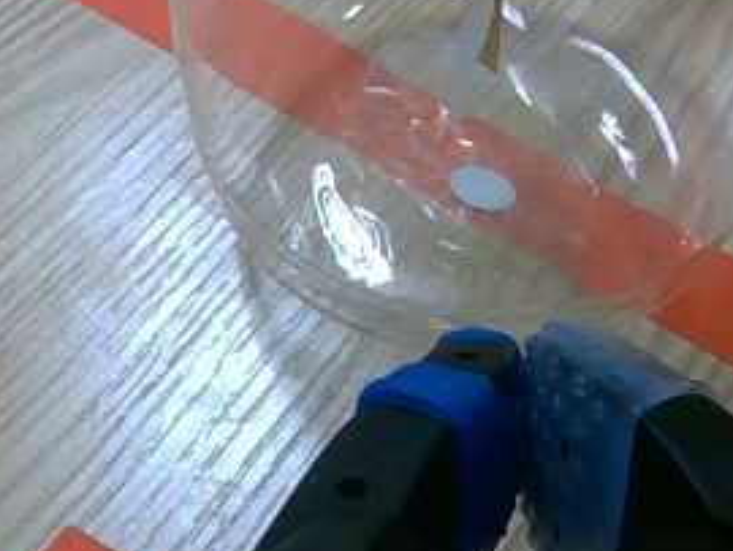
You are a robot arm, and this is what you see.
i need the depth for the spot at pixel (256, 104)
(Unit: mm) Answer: 204
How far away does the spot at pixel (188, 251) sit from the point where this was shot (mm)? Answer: 190
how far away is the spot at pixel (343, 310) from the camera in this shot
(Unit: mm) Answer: 181
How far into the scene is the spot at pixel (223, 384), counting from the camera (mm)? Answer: 175
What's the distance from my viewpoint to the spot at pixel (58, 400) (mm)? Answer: 175
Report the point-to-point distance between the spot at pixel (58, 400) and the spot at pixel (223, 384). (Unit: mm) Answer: 27
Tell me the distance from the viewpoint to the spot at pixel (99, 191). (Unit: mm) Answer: 199
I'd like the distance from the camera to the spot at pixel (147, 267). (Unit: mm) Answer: 189
